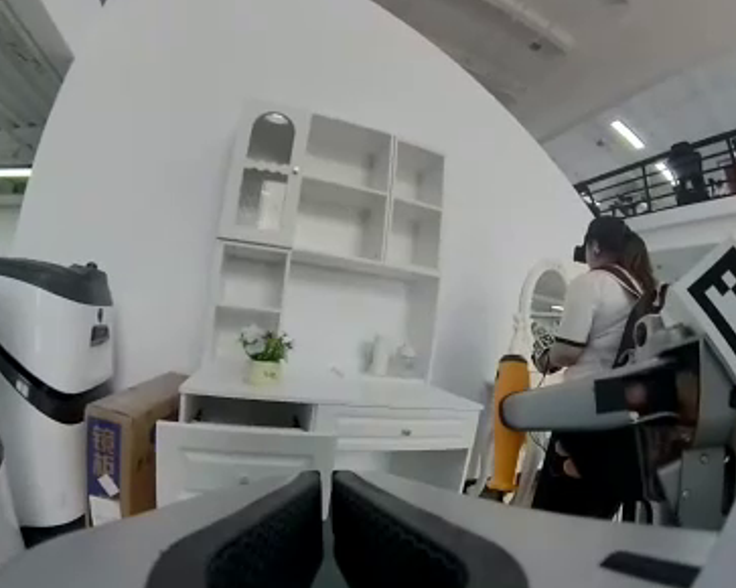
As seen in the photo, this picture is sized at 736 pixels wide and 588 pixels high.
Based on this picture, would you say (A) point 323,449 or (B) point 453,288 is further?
(B) point 453,288

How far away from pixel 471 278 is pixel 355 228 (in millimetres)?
770

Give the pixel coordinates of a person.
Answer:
[605, 339]

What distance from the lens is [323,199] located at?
4.795ft

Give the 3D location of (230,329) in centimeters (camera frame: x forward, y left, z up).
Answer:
(130.1, 62.8, -15.7)

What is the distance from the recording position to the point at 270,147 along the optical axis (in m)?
1.19

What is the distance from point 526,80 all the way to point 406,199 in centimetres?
391.8

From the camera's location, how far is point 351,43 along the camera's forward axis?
1649 mm

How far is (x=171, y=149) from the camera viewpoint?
1257 millimetres

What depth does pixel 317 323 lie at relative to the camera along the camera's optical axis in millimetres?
1458

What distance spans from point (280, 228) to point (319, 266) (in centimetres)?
34.8

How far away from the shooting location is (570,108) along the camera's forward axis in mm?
3976

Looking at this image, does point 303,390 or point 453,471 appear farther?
point 453,471

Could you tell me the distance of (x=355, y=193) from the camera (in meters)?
1.38

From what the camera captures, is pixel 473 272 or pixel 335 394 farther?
pixel 473 272

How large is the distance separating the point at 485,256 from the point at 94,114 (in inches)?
93.34

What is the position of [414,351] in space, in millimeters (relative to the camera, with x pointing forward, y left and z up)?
(1440, -225, -272)

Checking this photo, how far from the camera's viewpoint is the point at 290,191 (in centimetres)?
120.5
